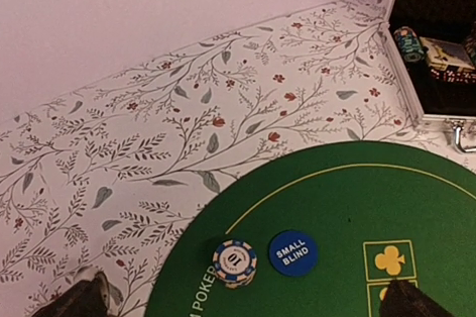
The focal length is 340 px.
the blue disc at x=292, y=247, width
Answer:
4.8 cm
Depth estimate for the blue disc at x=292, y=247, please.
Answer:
32.8 cm
